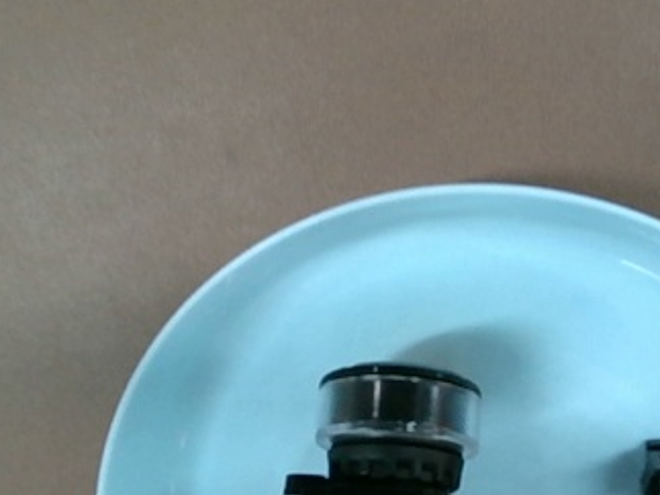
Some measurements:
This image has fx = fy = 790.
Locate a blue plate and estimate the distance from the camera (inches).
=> (587,318), 6.6 inches
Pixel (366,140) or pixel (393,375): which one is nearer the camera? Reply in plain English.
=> Of pixel (393,375) and pixel (366,140), the one nearer the lens is pixel (393,375).
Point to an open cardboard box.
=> This image doesn't seem to have an open cardboard box in it.
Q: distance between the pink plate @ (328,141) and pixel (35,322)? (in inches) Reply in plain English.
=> I can't find the pink plate in this picture.
